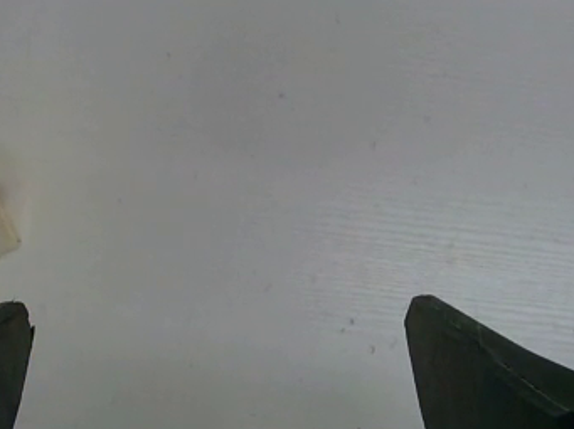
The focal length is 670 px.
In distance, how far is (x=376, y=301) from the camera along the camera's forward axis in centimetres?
37.2

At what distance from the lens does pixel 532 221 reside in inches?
14.69

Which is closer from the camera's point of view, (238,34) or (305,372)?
(305,372)

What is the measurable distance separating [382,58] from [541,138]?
0.100m

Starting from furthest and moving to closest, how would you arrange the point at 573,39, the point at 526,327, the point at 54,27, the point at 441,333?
the point at 54,27 → the point at 573,39 → the point at 526,327 → the point at 441,333

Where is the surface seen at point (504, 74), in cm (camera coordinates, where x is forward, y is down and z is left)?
(38.9, -7.9, -12.3)

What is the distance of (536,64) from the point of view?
1.275 feet

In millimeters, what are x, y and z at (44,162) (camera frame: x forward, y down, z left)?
(404, -32, 151)

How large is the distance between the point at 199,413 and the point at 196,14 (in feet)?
0.786

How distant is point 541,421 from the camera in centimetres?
8.5

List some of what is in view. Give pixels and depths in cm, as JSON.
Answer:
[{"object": "bench", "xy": [372, 71], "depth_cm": 39.6}]

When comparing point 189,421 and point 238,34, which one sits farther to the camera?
point 238,34

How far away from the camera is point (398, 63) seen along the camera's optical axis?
0.395 metres

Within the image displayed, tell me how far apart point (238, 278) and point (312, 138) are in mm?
92

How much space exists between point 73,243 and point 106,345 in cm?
6.5

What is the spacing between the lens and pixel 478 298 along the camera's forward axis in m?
0.368

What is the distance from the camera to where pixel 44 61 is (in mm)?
416

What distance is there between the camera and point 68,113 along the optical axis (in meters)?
0.408
